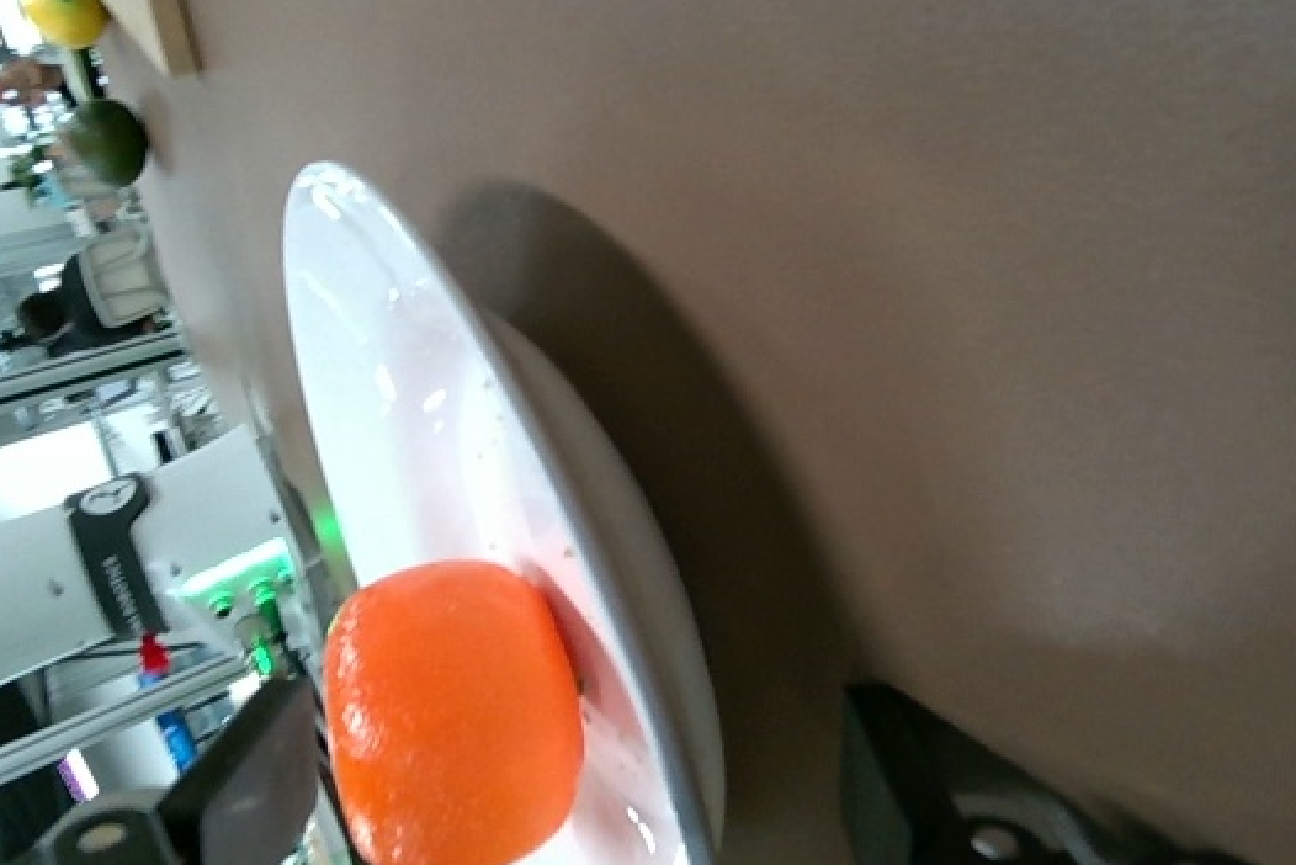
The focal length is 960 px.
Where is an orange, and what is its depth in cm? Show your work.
Pixel: (454, 715)
Edge pixels: (332, 735), (577, 705)
Span in the image = √((577 - 332)² + (735 - 705)²) = 247 px
Physical span ≈ 5.5 cm
Depth = focal length · physical span / span in the image = 960 · 5.5 / 247 = 21.4 cm
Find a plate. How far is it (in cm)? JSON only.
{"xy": [459, 447], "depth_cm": 26.1}
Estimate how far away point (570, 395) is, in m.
0.162
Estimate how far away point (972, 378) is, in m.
0.109
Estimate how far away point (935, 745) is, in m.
0.129
